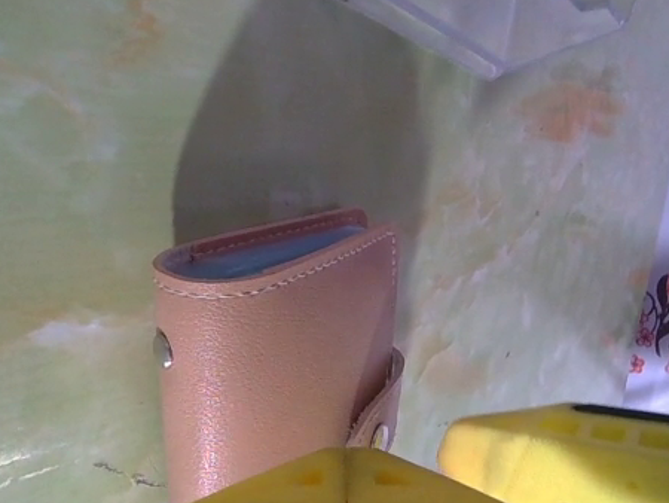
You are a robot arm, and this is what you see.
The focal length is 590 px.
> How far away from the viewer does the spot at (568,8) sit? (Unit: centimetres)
17.4 cm
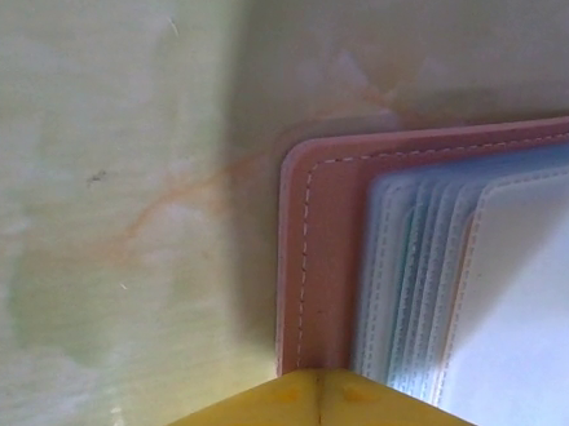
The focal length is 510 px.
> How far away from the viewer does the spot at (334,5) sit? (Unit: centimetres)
6.8 cm
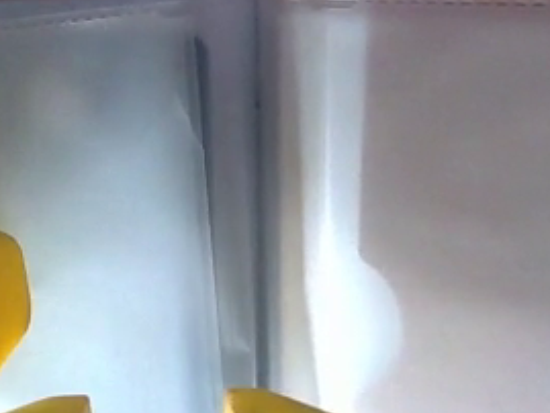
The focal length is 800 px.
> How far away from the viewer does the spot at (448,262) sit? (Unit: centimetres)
11.4 cm
